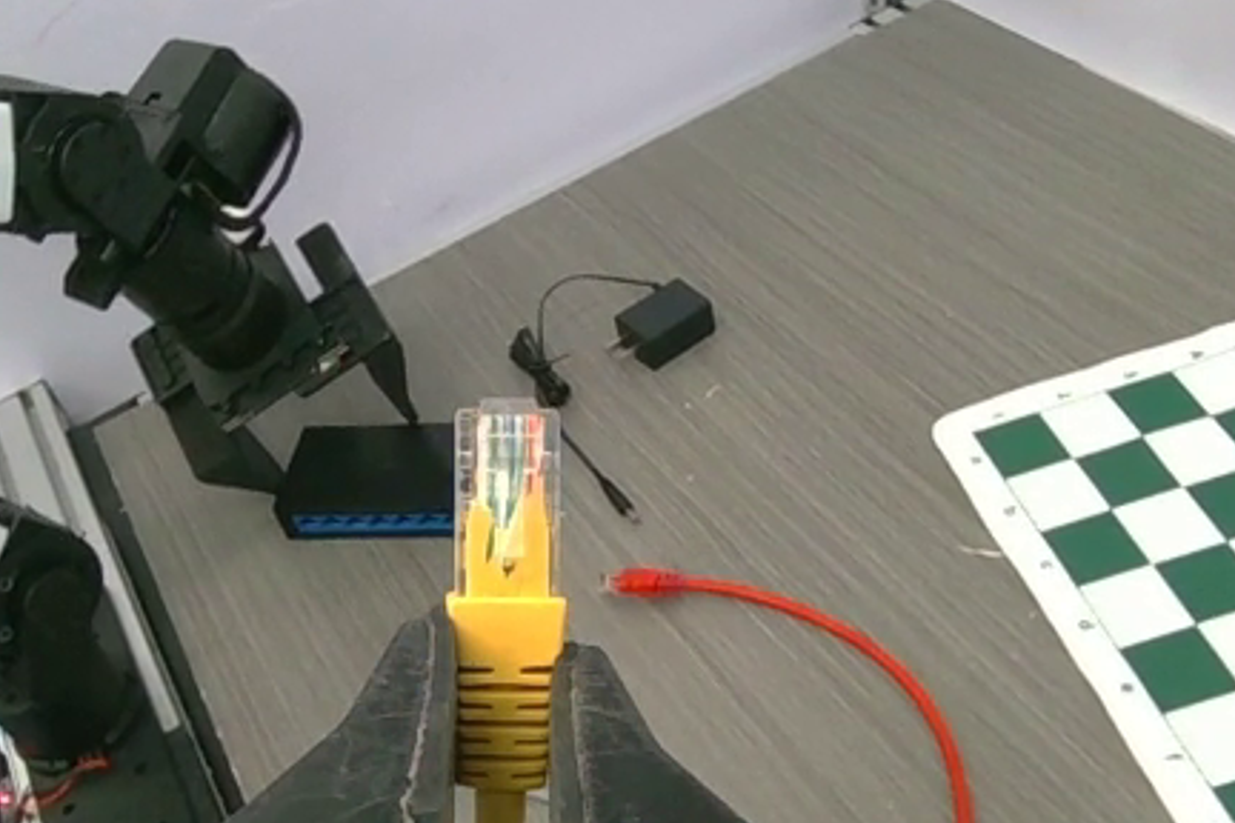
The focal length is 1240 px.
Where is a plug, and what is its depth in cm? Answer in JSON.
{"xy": [667, 318], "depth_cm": 73.5}
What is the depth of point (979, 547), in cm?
61.2
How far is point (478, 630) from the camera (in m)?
0.135
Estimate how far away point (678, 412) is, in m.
0.715
